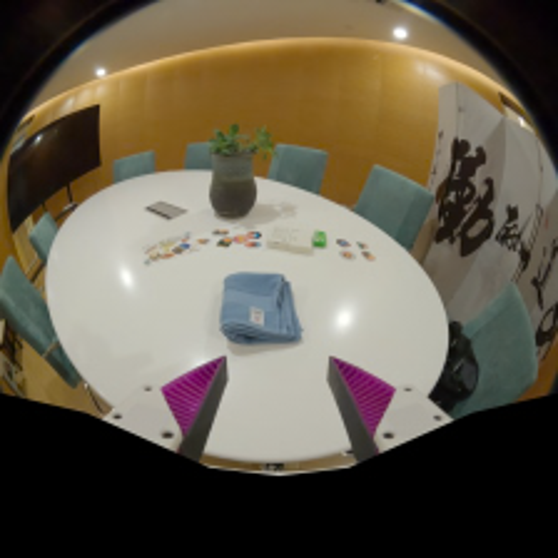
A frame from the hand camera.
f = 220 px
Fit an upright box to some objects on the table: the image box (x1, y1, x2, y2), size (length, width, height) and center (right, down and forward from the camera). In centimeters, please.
1. folded blue cloth: [219, 274, 301, 344], [16.7, 15.4, 6.2], [-4.1, 6.9, 48.9] cm

